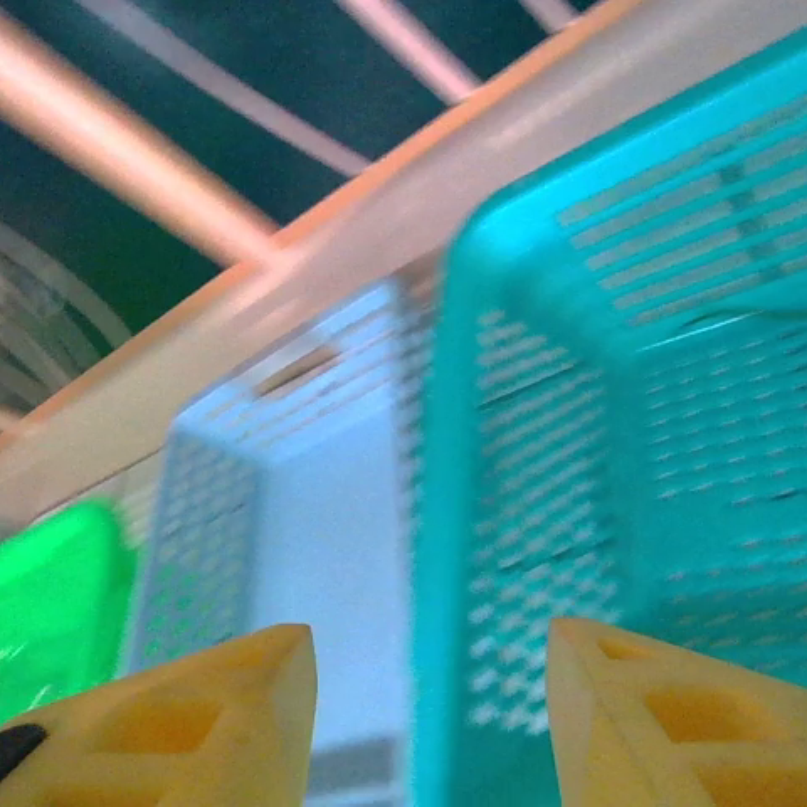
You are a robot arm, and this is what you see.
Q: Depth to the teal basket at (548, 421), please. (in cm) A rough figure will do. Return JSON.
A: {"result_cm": 29}
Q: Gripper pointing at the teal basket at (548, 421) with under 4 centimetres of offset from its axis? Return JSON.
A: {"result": false}
